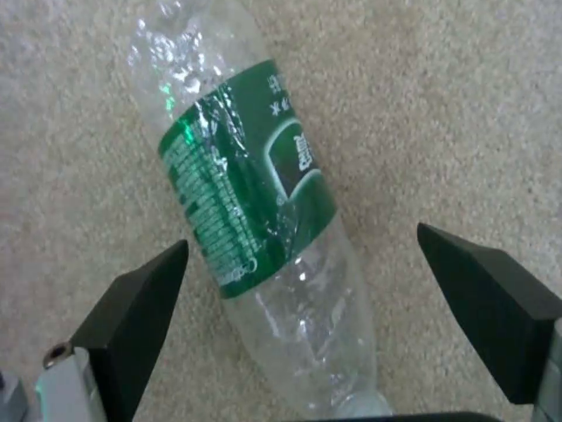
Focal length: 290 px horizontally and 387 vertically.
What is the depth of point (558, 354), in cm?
6.8
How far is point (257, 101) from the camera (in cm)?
11.3
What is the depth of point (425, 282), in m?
0.159
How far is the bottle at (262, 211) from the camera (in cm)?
12.0
